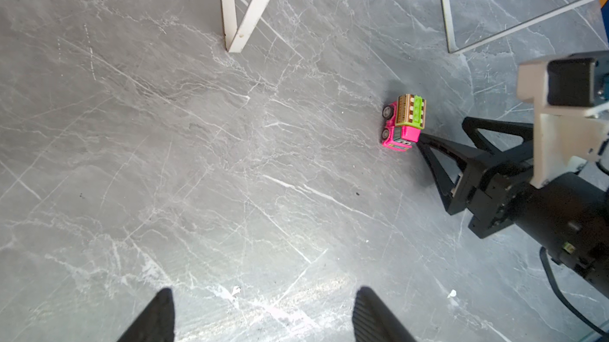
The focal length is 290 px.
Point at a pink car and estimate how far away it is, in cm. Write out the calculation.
Location: (399, 137)
Edge pixels: (382, 115), (410, 148)
Size in the image = sqrt((410 - 382)**2 + (148 - 115)**2) = 43 px
True size ~ 4.3 cm
Depth = focal length * true size / size in the image = 290 * 4.3 / 43 = 29.0 cm
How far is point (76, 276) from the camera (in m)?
0.204
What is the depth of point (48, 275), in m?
0.198
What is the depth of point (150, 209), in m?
0.225
